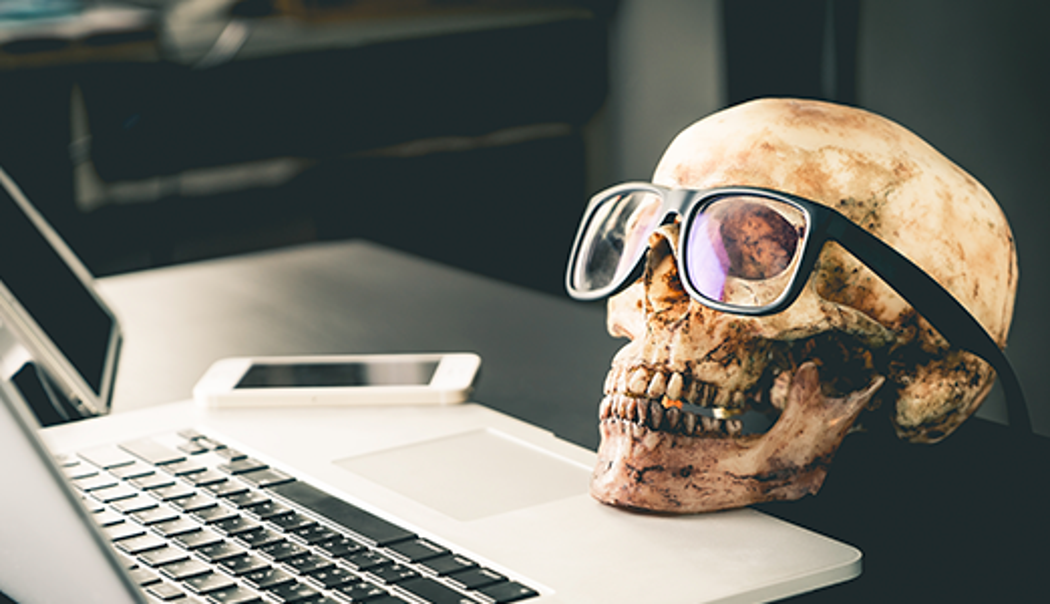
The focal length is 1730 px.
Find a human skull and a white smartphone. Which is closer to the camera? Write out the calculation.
Human skull: at (817, 333), depth ≈ 70.1 cm
White smartphone: at (338, 379), depth ≈ 84.9 cm
Comparison: 70.1 < 84.9
Closer to the camera: human skull
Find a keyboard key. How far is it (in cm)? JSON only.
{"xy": [344, 514], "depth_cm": 68.0}
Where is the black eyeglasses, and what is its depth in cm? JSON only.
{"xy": [759, 260], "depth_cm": 69.2}
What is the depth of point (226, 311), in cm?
105.6
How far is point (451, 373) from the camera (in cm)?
85.2
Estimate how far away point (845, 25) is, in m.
1.004
